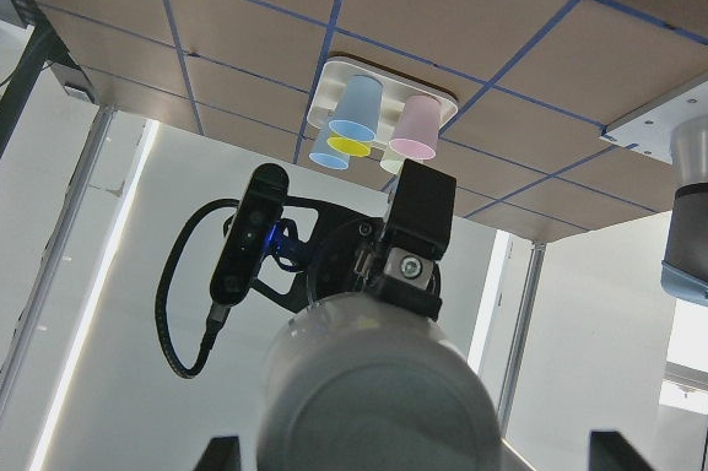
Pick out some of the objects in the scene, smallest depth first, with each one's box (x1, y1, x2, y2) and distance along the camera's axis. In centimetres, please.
- blue plastic cup: [329, 75, 383, 142]; 86.4 cm
- white plastic tray: [307, 56, 458, 146]; 90.1 cm
- yellow plastic cup: [328, 136, 371, 157]; 98.2 cm
- blue plastic cup: [309, 125, 350, 170]; 106.4 cm

